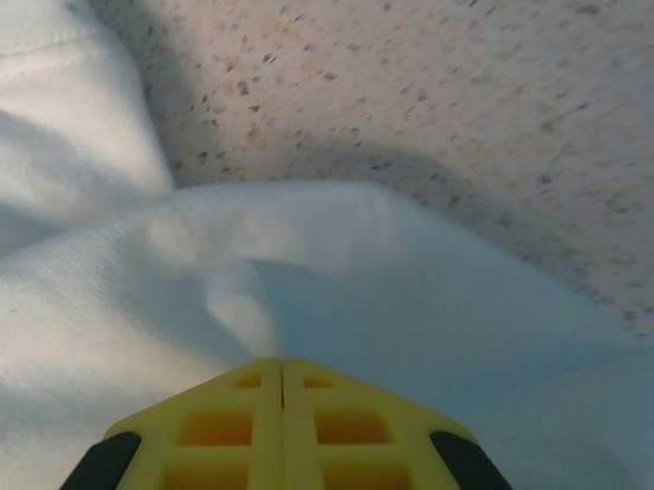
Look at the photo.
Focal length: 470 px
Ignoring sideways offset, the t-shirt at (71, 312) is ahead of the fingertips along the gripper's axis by 0.006 metres.
